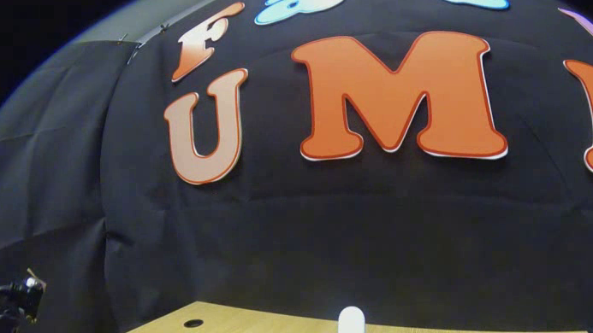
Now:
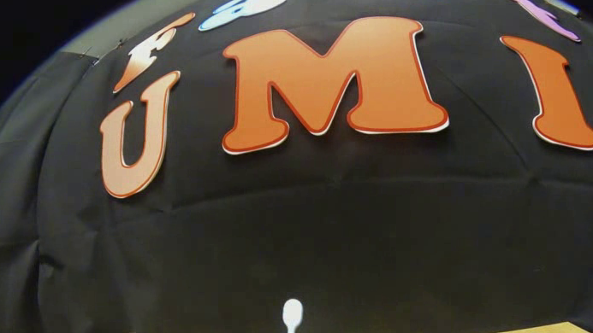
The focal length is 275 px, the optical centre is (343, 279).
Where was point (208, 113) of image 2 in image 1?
[280, 116]
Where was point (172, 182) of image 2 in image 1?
[248, 176]
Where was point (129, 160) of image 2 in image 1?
[202, 151]
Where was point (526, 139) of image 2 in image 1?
[575, 169]
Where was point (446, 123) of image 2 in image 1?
[505, 151]
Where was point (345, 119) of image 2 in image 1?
[415, 139]
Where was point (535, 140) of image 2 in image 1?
[583, 171]
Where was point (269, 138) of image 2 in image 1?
[345, 150]
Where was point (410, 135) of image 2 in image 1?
[472, 159]
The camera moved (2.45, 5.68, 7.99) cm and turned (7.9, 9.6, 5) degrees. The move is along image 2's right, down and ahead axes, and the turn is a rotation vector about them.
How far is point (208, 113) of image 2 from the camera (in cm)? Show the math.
In image 1: (280, 116)
Lens distortion: too large to triangulate
Depth by eye ≈ 35.0 cm
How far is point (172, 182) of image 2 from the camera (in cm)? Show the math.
In image 1: (248, 176)
Lens distortion: too large to triangulate
Depth by eye ≈ 40.9 cm
